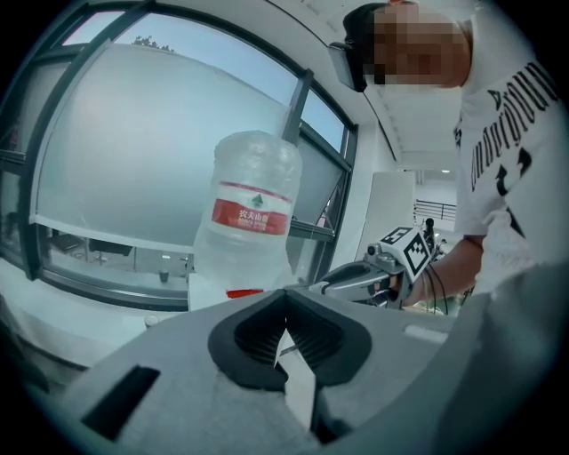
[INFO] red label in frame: Y
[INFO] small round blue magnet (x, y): not in this picture
